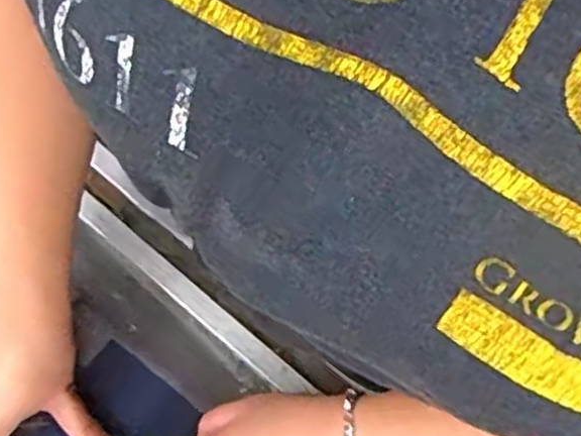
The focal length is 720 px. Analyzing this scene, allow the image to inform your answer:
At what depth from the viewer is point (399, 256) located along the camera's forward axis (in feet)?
0.66

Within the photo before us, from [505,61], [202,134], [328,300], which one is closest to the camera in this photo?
[505,61]

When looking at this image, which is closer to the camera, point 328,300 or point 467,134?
point 467,134

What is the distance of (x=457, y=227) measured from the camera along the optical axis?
0.19m

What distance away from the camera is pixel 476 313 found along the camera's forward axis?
19.7cm

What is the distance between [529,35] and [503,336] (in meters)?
0.08

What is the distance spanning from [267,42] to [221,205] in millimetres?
66

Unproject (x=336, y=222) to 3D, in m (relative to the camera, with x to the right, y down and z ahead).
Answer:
(0.013, 0.001, 0.211)

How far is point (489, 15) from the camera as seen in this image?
0.17 metres

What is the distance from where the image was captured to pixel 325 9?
0.18 metres

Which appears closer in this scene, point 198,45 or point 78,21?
point 198,45

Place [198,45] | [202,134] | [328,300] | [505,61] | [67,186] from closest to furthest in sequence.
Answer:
[505,61] < [198,45] < [202,134] < [328,300] < [67,186]

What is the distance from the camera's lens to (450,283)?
7.73 inches

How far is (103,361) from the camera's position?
51.1 cm

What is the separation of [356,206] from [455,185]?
0.102 ft

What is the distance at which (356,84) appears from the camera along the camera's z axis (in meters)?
0.19

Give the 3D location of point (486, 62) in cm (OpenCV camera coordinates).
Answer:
(4.5, -3.6, 16.9)

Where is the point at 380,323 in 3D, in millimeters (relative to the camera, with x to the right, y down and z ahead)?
(28, 33, 225)

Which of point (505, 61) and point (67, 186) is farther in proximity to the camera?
point (67, 186)

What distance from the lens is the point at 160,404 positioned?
0.51 m

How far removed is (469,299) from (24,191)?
295 mm

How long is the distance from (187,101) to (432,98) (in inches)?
2.80

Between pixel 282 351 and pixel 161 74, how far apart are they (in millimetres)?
307
